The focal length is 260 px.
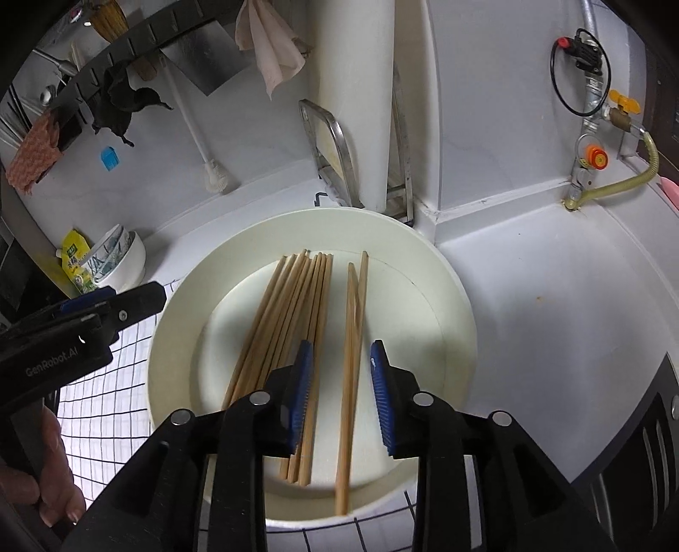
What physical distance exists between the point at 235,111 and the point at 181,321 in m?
0.347

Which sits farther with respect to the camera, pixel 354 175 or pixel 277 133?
pixel 277 133

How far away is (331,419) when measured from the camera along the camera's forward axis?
197mm

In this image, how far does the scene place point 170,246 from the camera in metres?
0.459

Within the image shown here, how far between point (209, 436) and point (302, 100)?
40.7 cm

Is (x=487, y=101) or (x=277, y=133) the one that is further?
(x=277, y=133)

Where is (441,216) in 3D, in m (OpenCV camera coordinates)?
(0.120, -0.087, 0.289)

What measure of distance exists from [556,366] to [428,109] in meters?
0.290

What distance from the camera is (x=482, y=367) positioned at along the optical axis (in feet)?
0.702

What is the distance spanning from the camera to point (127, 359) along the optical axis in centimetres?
30.2

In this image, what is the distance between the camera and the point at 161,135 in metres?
0.313

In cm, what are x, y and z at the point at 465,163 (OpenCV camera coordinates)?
(14.1, -14.3, 24.8)

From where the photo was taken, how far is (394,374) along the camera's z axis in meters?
0.093

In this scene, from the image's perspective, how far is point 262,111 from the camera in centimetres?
35.6

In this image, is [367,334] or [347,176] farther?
[347,176]

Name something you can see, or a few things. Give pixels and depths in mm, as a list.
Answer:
- bench [551,297]: 235 mm
- shallow cream basin [461,323]: 178 mm

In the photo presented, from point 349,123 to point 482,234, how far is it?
8.66 inches

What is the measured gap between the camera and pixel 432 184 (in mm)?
274
